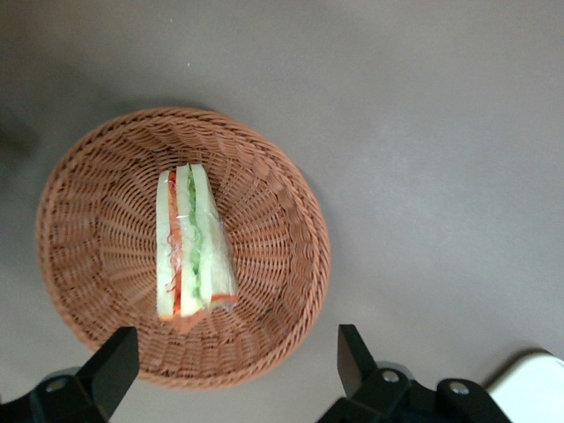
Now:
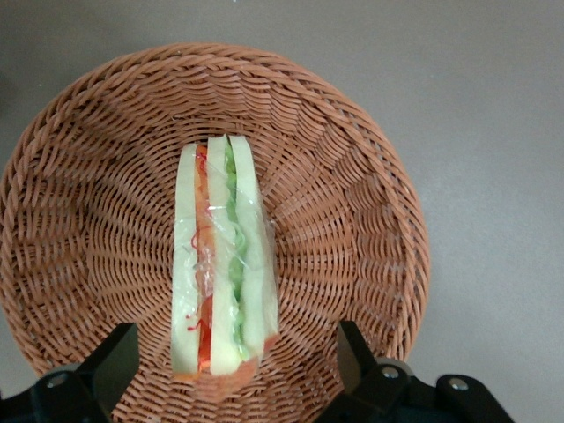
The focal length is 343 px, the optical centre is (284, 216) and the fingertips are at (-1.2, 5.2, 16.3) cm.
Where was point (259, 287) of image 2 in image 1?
[209, 264]
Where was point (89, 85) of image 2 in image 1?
[92, 139]
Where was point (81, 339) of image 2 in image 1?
[101, 310]
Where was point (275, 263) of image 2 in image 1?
[230, 249]
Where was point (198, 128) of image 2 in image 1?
[170, 158]
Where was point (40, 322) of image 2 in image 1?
[73, 299]
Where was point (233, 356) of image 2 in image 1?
[193, 305]
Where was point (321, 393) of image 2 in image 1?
[270, 336]
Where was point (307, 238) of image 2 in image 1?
[252, 230]
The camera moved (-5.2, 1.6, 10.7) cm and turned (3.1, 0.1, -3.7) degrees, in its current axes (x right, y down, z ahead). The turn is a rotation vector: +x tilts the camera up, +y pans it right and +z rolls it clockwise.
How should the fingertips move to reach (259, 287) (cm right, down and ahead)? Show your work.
Same point in image 1: (209, 264)
Lens distortion: small
Without the rotation = (209, 264) rotated by (-3.1, -0.1, 3.7) degrees = (204, 278)
Shift in x = 204 - 259 = -55 px
Pixels from centre = 204 - 284 = -80 px
Depth = (focal length * move right - pixels from centre * move ahead) / shift = (343 * (-5.2) - (-80) * 10.7) / (-55) = (-1783.6 - (-856)) / (-55) = -927.6 / (-55) = 16.9 cm
Right of the camera = (x - centre x) * depth / focal length = (259 - 284) * 16.9 / 343 = -1.2 cm
Down from the camera = (y - centre y) * depth / focal length = (287 - 216) * 16.9 / 343 = 3.5 cm
Offset = (right, down, depth) - fingertips = (-1.2, 3.5, 16.9) - (-1.2, 5.2, 16.3) = (0.0, -1.7, 0.6) cm
Between the fingers? maybe
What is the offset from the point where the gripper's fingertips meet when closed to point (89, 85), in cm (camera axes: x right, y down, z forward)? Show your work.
Same point in image 1: (92, 139)
Lens distortion: small
Without the rotation = (92, 139) rotated by (-3.1, -0.1, 3.7) degrees = (98, 146)
Shift in y = 146 - 85 = 61 px
Pixels from centre = 146 - 216 = -70 px
Depth = (focal length * move down - pixels from centre * move ahead) / shift = (343 * 1.6 - (-70) * 10.7) / 61 = (548.8 - (-749)) / 61 = 1297.8 / 61 = 21.3 cm
Right of the camera = (x - centre x) * depth / focal length = (89 - 284) * 21.3 / 343 = -12.1 cm
Down from the camera = (y - centre y) * depth / focal length = (85 - 216) * 21.3 / 343 = -8.1 cm
Offset = (right, down, depth) - fingertips = (-12.1, -8.1, 21.3) - (-1.2, 5.2, 16.3) = (-10.9, -13.3, 5.0) cm
Between the fingers? no
